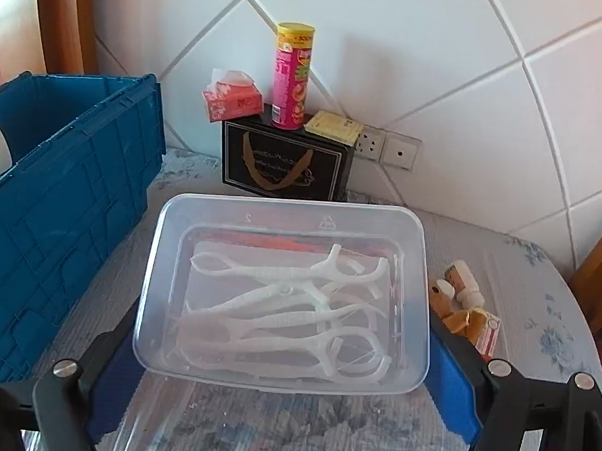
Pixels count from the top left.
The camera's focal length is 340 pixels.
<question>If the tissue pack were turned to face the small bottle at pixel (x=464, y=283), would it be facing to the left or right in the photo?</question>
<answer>right</answer>
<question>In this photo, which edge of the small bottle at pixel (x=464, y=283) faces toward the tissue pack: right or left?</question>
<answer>left</answer>
